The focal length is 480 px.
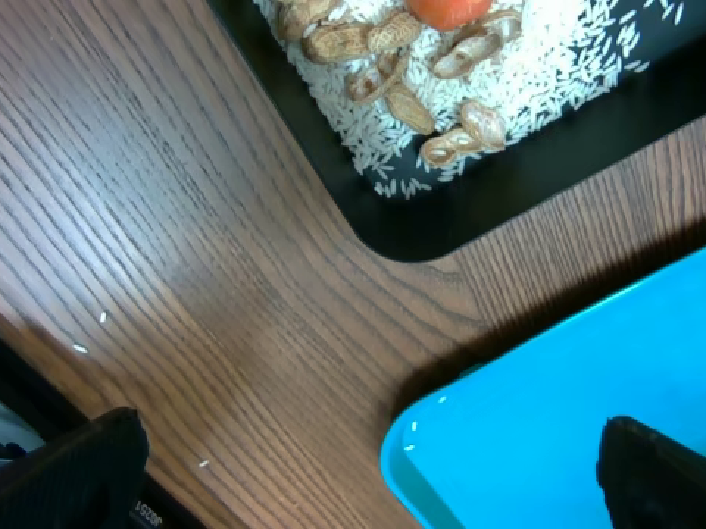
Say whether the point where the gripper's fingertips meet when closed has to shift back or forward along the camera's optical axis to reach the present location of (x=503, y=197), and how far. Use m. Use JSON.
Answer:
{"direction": "forward", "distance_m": 0.080}

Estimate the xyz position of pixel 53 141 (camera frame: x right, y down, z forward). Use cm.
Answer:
(-11.3, -4.7, 18.5)

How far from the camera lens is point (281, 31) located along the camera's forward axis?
16.2 centimetres

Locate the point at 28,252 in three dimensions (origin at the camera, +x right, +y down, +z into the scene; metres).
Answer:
(-0.135, -0.005, 0.204)

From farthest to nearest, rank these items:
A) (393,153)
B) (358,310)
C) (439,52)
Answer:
1. (358,310)
2. (393,153)
3. (439,52)

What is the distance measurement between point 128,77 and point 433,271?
0.144 metres

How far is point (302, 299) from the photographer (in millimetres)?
222

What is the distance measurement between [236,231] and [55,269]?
0.260 ft

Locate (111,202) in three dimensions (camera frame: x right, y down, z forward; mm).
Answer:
(-97, -25, 196)

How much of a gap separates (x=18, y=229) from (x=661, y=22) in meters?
0.265

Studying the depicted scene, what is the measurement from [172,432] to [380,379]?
112mm

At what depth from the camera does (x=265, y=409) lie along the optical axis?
25.0 centimetres

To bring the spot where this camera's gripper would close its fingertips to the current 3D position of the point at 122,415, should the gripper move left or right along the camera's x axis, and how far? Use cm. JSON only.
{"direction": "left", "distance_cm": 4.6}

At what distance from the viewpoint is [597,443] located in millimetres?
273

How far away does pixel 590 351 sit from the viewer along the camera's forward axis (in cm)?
24.3

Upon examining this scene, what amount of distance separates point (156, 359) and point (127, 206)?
0.252 ft

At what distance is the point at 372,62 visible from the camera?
0.552ft

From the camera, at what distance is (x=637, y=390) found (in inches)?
10.12

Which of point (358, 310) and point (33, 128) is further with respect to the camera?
point (358, 310)

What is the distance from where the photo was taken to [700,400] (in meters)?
0.263

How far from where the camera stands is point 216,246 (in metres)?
0.208

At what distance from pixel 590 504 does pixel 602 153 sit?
24.5 cm

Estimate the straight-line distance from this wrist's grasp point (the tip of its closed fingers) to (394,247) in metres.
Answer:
0.093

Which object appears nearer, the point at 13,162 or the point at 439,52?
the point at 439,52

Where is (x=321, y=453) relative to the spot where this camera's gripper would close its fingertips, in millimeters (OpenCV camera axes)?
(-21, 71, 171)

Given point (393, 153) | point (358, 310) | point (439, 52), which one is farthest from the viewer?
point (358, 310)

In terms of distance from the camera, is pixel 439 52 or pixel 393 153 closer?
pixel 439 52
